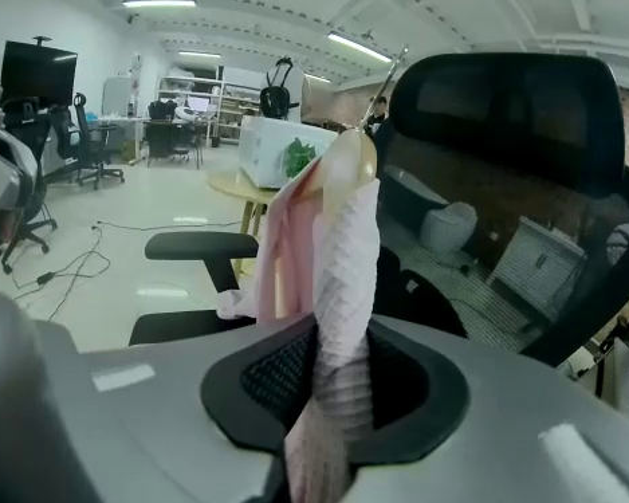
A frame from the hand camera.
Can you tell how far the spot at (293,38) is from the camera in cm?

282.9 cm

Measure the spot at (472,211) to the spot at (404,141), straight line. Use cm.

18.0 cm

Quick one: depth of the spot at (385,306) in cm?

33.7 cm

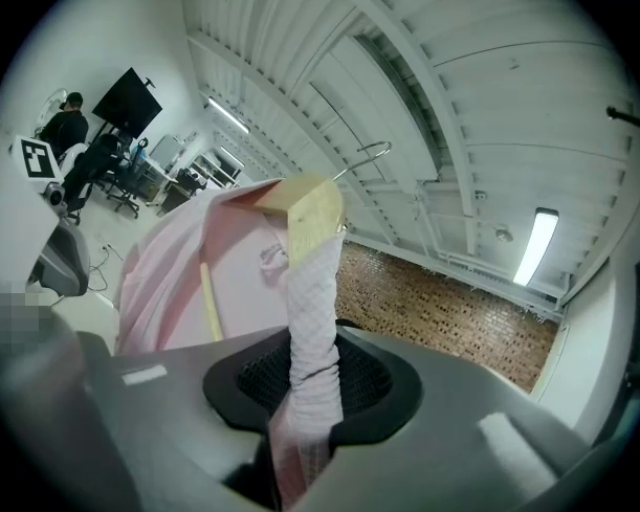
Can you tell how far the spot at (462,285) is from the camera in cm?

200.8 cm

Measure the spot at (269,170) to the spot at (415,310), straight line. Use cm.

545.9 cm

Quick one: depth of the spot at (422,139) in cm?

95.1 cm

